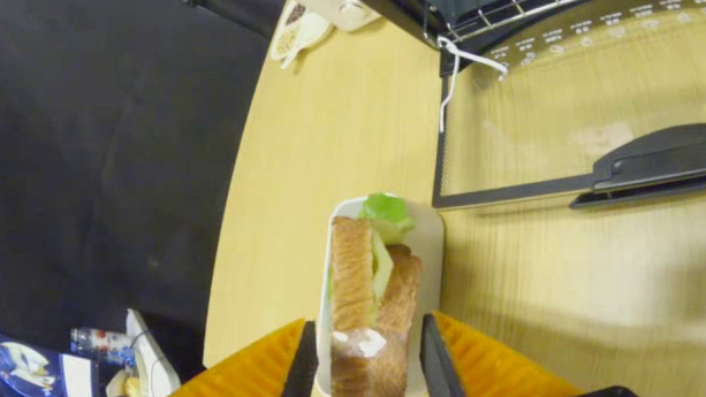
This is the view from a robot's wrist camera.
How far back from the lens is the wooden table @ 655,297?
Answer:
12.2 cm
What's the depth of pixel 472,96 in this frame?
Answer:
24.6 cm
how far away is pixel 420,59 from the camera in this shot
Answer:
29.8 cm
